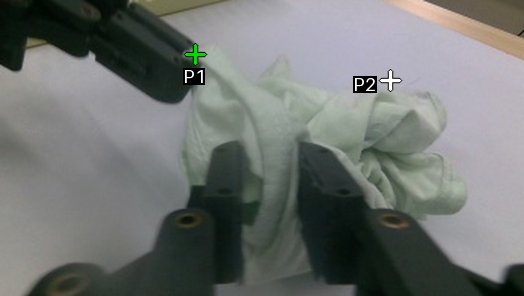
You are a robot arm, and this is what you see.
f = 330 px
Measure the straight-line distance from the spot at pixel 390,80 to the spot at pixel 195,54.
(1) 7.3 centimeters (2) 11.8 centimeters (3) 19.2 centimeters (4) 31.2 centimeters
3
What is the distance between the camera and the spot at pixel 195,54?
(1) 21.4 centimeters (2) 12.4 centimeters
2
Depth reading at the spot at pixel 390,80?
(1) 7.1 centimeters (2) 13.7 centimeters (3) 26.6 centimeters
3
